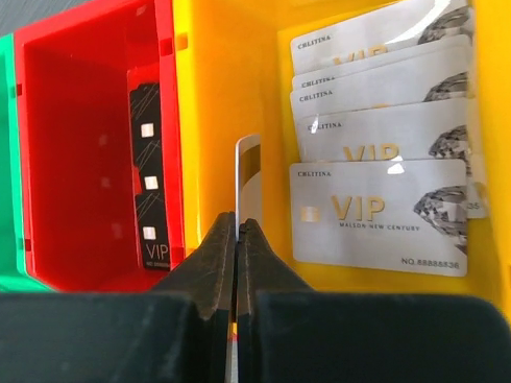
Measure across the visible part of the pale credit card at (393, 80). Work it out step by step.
Real span ≈ 8.4 cm
Edge pixels: (290, 96), (467, 70)
Span in the image = sqrt((467 - 290)^2 + (96 - 70)^2) = 179 px
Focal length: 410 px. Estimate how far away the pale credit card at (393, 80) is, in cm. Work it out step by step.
Distance = focal length * real span / span in the image = 410 * 8.4 / 179 = 19.2 cm
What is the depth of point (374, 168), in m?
0.20
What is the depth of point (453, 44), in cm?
18.0
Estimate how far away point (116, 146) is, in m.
0.28
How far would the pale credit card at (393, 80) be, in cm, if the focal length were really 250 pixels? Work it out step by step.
Distance = focal length * real span / span in the image = 250 * 8.4 / 179 = 11.7 cm
